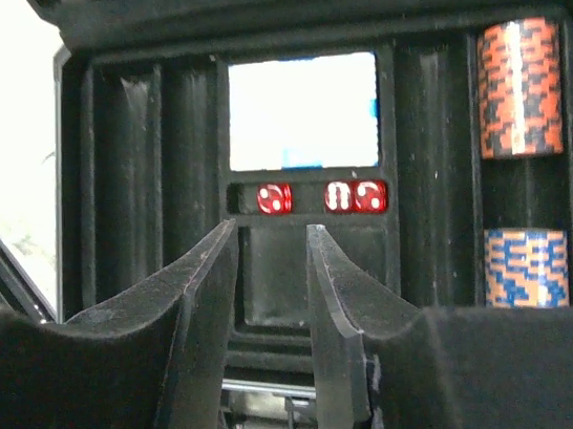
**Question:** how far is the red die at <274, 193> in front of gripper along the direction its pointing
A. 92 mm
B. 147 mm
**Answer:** A. 92 mm

